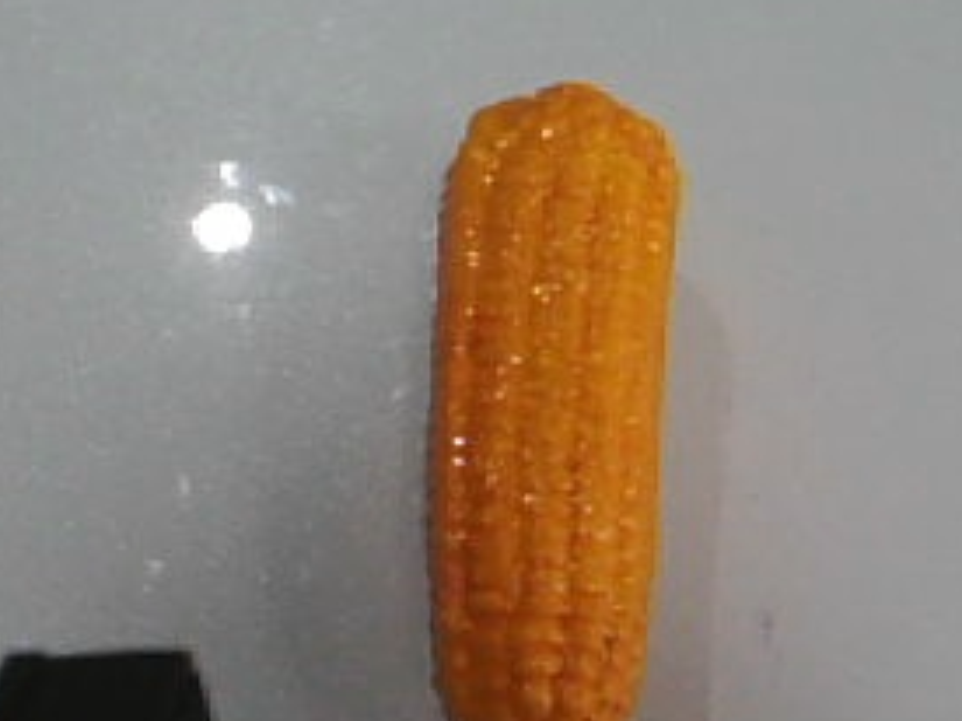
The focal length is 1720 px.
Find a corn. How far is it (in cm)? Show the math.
Pixel: (557, 257)
Edges: (433, 446), (660, 461)
Span in pixels = √((660 - 433)² + (461 - 446)²) = 227 px
Actual span ≈ 4.0 cm
Distance from the camera = focal length × actual span / span in pixels = 1720 × 4.0 / 227 = 30.3 cm
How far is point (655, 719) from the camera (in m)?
0.313
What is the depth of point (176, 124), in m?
0.375
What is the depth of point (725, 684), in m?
0.316
